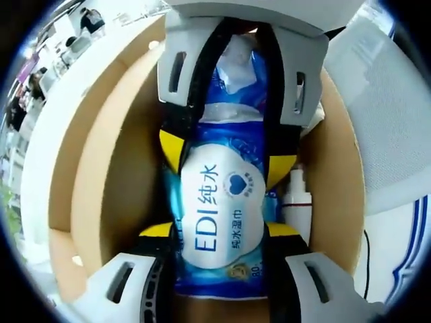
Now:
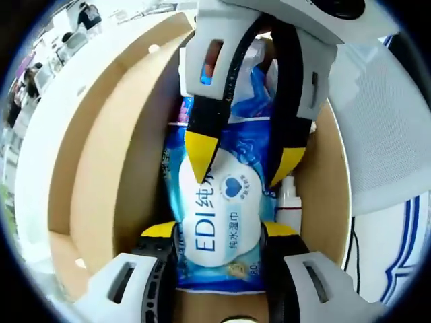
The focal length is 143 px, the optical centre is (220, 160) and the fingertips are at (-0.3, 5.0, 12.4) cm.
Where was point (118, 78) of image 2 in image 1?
[119, 75]
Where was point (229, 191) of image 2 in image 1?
[233, 188]
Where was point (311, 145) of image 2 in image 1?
[320, 134]
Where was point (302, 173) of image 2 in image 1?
[312, 166]
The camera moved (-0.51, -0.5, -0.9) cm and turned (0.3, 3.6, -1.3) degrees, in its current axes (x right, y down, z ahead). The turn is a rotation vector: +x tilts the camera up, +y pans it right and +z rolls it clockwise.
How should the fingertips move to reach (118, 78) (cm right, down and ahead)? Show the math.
Same point in image 1: (119, 75)
Lens distortion: large, but it mostly cancels out here
Corrected for the turn = (119, 75) rotated by (-0.3, -3.6, 1.3) degrees = (107, 69)
Disparity in x = 107 − 118 = -11 px
Pixels from centre = 107 − 220 = -113 px
Depth = (focal length × move right − pixels from centre × move ahead) ÷ disparity = (143 × (-0.51) − (-113) × (-0.9)) ÷ (-11) = (-72.93 − 101.7) ÷ (-11) = -174.63 ÷ (-11) = 15.9 cm
Right of the camera ≈ -16.7 cm
Down from the camera ≈ -13.5 cm
From the fingertips = (right, down, depth) − fingertips = (-16.7, -13.5, 15.9) − (-0.3, 5.0, 12.4) = (-16.4, -18.5, 3.5) cm
Would the fingertips close on that exact spot? no
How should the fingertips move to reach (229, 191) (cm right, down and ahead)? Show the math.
Same point in image 1: (233, 188)
Lens distortion: small
Corrected for the turn = (233, 188) rotated by (-0.3, -3.6, 1.3) degrees = (223, 189)
Disparity in x = 223 − 229 = -6 px, too small to triangulate
Depth ≈ 12.4 cm
Right of the camera = (x − centre x) × depth ÷ focal length = (229 − 220) × 12.4 ÷ 143 = 0.8 cm
Down from the camera = (y − centre y) × depth ÷ focal length = (191 − 160) × 12.4 ÷ 143 = 2.7 cm
From the fingertips = (right, down, depth) − fingertips = (0.8, 2.7, 12.4) − (-0.3, 5.0, 12.4) = (1.1, -2.3, 0.0) cm
Would the fingertips close on that exact spot? no
